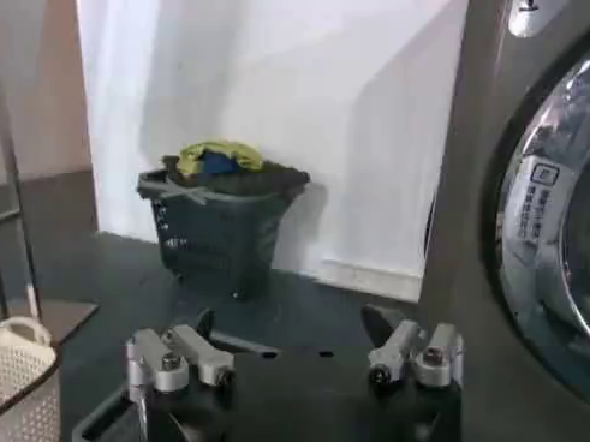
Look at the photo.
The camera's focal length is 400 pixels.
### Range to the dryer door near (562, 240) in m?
approximately 0.46 meters

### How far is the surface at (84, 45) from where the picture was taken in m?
approximately 1.52 meters

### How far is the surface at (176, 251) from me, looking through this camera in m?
approximately 1.26 meters

